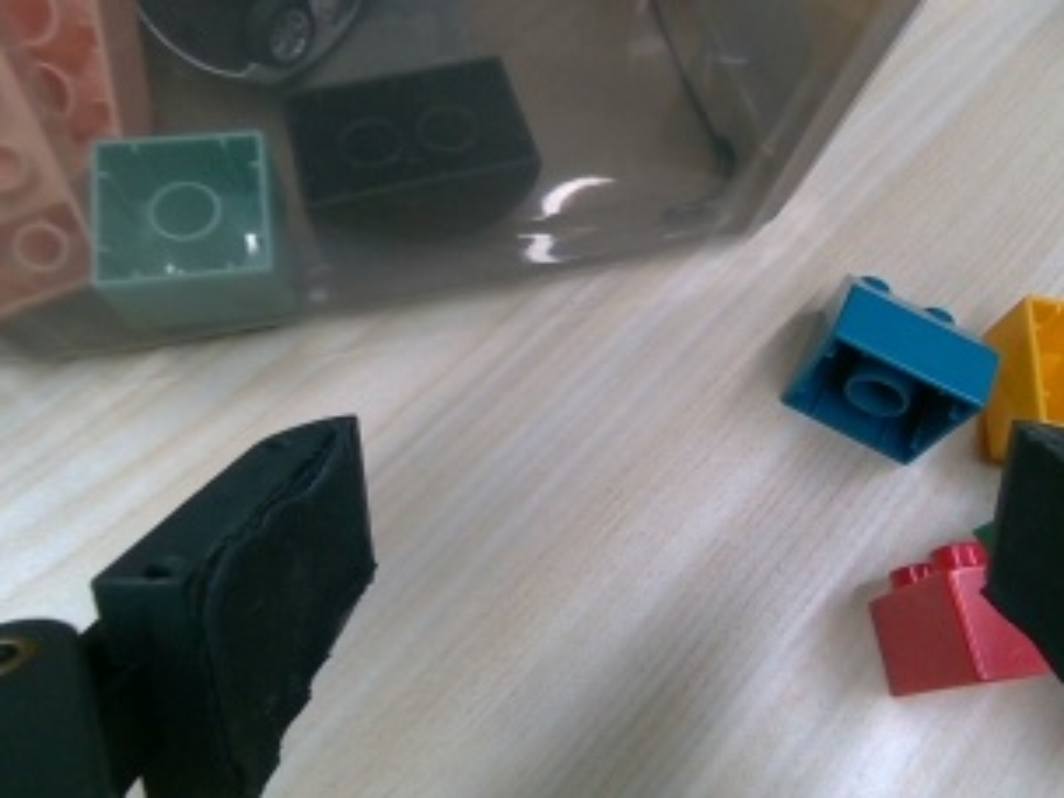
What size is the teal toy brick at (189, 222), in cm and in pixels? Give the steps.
Real size: about 3.7 cm
Edge pixels: (183, 139), (197, 328)
Size in the image = sqrt((197 - 183)^2 + (328 - 139)^2) = 190 px
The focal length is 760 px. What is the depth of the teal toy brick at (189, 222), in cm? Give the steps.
Distance = focal length * real size / size in the image = 760 * 3.7 / 190 = 14.8 cm
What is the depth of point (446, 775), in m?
0.136
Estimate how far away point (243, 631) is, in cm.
6.7
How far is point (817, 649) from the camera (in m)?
0.152
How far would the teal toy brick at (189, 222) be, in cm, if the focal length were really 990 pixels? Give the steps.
Distance = focal length * real size / size in the image = 990 * 3.7 / 190 = 19.3 cm
